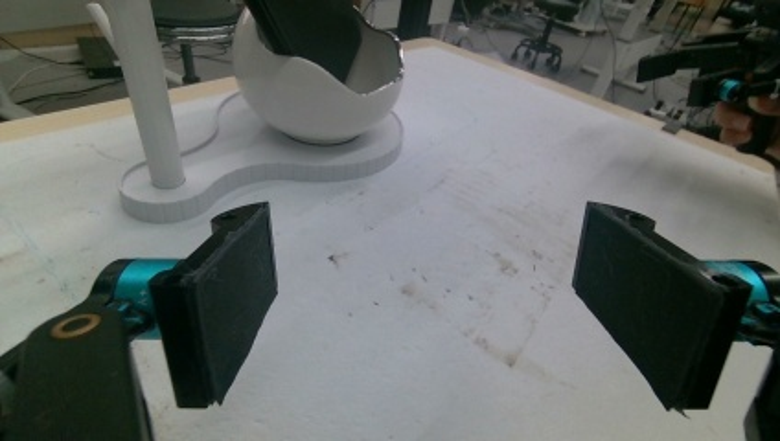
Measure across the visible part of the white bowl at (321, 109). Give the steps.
Real span ~ 12.7 cm
Edges: (238, 78), (402, 75)
Span in pixels = sqrt((402 - 238)**2 + (78 - 75)**2) = 164 px
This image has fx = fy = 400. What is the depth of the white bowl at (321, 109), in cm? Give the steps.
Depth = focal length * real span / span in pixels = 400 * 12.7 / 164 = 31.0 cm
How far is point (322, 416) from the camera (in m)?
0.176
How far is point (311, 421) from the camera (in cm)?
17.3
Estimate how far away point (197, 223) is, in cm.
25.7
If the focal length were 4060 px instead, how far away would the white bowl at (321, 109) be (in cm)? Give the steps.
Depth = focal length * real span / span in pixels = 4060 * 12.7 / 164 = 314.4 cm
